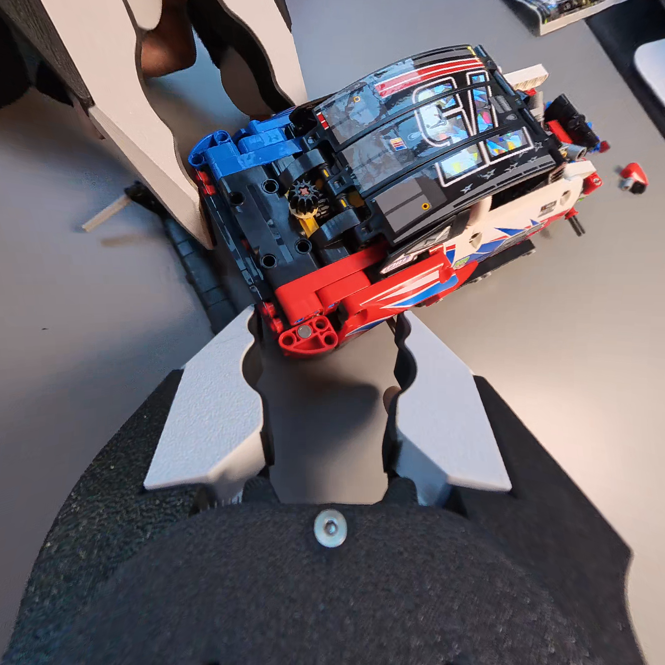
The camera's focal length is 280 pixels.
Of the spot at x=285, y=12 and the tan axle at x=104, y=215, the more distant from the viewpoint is the tan axle at x=104, y=215.
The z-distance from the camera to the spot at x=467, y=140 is 116 millimetres.
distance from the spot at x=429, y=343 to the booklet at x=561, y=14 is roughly 363 millimetres
